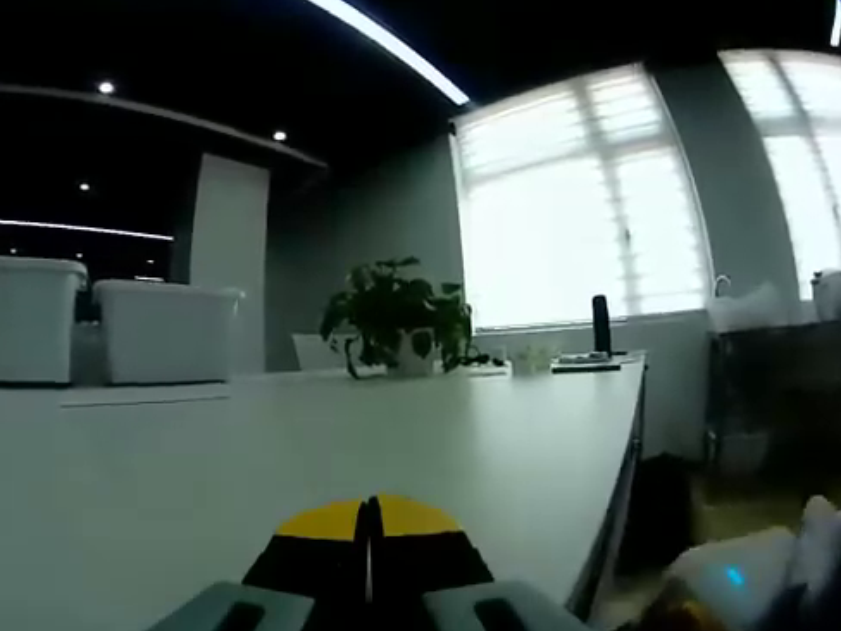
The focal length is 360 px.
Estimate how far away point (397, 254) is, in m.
3.05
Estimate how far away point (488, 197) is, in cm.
248.9
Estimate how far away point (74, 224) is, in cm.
361.3
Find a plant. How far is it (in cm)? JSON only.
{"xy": [386, 306], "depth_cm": 94.5}
